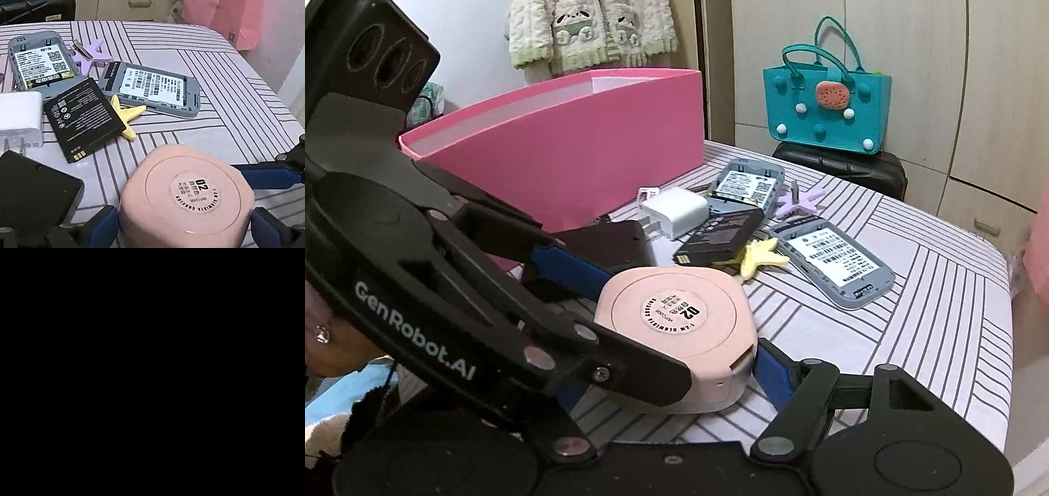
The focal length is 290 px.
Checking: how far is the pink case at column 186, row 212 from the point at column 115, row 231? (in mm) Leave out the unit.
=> 38
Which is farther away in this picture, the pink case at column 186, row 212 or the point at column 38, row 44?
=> point at column 38, row 44
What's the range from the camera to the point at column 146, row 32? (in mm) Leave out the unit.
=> 378
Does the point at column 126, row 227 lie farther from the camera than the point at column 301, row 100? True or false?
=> false
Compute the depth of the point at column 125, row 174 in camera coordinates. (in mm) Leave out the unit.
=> 208
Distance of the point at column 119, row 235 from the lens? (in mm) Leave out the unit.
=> 171
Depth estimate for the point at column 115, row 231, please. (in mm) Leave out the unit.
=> 137
